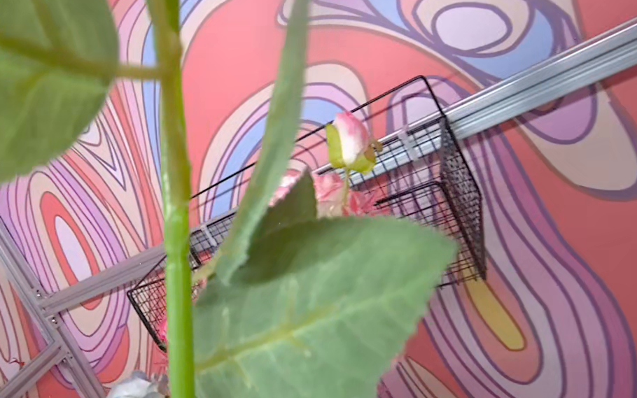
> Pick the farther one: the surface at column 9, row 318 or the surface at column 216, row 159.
the surface at column 9, row 318
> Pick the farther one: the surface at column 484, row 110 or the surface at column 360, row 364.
the surface at column 484, row 110
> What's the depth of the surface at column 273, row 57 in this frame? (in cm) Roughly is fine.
60 cm
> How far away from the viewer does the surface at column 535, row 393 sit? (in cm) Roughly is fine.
65 cm
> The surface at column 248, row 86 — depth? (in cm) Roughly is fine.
61 cm
